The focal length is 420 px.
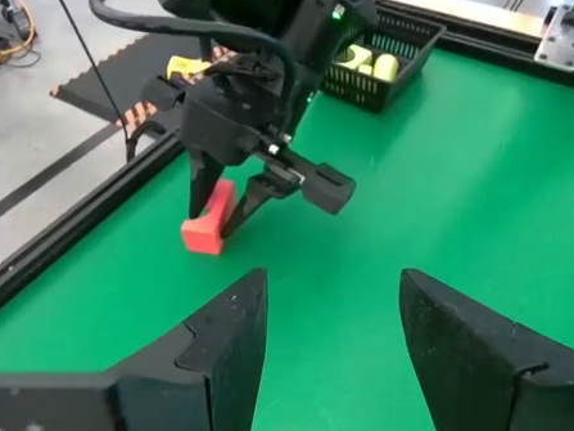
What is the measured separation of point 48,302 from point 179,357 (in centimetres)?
33.0

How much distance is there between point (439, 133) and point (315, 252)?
0.214m

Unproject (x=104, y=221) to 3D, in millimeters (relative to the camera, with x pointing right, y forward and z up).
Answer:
(-170, 390, -6)

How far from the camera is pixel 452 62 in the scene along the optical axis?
0.547 meters

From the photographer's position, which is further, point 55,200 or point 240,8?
point 55,200

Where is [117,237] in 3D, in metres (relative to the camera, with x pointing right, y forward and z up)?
(-0.153, 0.379, -0.020)

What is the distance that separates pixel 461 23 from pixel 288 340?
1.690 feet

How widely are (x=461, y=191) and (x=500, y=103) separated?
0.535ft

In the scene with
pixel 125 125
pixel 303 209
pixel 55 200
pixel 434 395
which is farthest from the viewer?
pixel 125 125

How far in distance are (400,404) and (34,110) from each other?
7.172 ft

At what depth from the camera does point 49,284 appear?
0.349 metres

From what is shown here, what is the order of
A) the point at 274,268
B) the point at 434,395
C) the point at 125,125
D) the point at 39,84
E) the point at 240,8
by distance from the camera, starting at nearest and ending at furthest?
the point at 434,395 < the point at 240,8 < the point at 274,268 < the point at 125,125 < the point at 39,84

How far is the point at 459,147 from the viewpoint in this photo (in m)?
0.443

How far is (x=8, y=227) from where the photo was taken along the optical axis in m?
1.507

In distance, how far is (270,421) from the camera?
27.6cm

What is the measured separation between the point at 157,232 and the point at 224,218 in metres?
0.067

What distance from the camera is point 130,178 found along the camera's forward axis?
40.5 cm

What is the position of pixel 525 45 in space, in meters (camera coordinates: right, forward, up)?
(0.319, 0.548, 0.227)

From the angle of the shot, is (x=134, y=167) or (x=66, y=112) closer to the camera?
(x=134, y=167)

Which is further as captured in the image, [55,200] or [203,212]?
[55,200]

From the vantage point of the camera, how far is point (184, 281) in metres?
0.348

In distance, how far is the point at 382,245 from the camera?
0.365 meters

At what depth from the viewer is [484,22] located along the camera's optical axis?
1.953 feet
